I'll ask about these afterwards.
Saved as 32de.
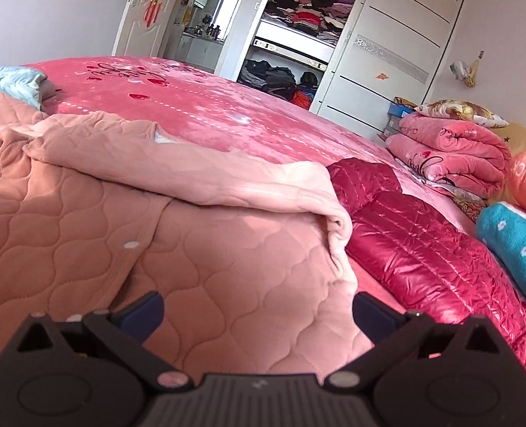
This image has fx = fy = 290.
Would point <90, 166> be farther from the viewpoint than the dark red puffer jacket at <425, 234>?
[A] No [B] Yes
[A]
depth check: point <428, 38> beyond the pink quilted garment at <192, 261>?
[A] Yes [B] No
[A]
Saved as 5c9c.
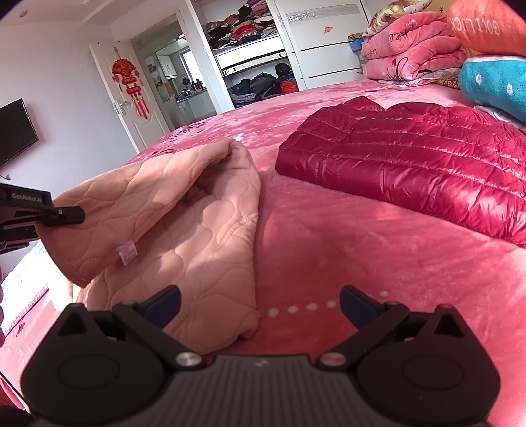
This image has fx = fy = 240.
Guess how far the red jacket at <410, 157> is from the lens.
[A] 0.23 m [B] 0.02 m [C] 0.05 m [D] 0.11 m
[A]
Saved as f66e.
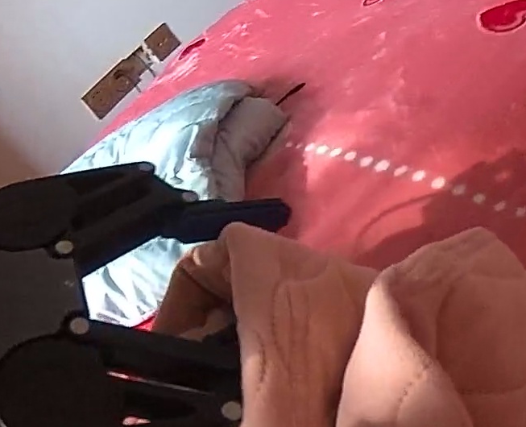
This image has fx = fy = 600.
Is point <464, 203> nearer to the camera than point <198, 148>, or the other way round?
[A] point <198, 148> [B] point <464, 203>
[B]
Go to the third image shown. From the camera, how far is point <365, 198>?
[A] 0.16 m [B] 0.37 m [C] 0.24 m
[B]
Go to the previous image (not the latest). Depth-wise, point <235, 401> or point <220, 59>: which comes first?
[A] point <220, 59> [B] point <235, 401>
[B]
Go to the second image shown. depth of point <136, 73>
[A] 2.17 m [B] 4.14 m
[A]
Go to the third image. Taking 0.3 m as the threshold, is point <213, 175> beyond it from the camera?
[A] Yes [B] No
[A]
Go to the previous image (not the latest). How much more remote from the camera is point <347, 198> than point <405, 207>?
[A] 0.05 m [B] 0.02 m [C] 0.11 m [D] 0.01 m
[A]
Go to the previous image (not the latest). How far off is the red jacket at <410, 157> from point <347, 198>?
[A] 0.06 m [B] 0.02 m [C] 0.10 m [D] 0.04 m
[C]
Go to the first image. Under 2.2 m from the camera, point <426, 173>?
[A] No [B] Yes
[B]
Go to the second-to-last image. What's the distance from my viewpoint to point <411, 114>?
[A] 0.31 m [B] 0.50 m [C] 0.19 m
[A]
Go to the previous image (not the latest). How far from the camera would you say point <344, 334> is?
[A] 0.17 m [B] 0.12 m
[A]
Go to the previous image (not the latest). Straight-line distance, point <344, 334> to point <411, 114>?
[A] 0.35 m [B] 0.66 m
[A]
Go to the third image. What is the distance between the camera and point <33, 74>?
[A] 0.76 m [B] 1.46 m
[B]
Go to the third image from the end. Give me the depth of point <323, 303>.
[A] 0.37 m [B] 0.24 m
[B]
